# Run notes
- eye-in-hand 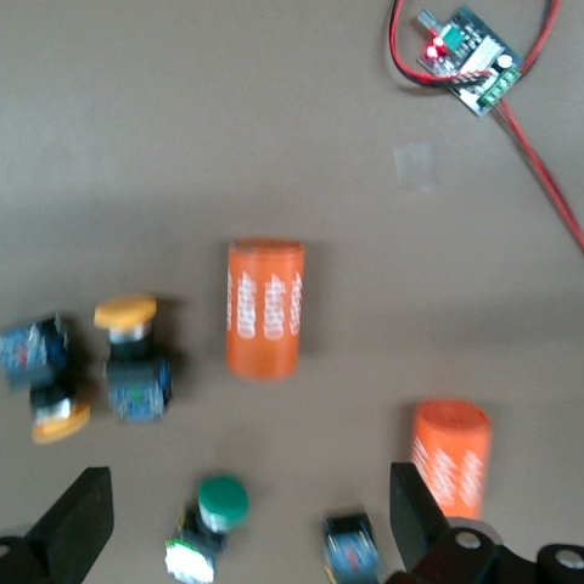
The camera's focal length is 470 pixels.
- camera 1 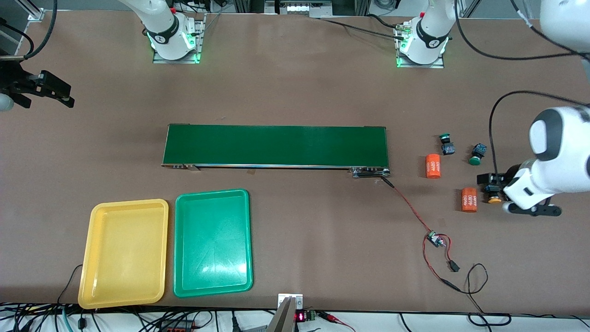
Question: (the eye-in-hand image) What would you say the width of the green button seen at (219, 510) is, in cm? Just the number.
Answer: 3.6

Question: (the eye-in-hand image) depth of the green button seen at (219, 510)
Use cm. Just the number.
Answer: 32.9

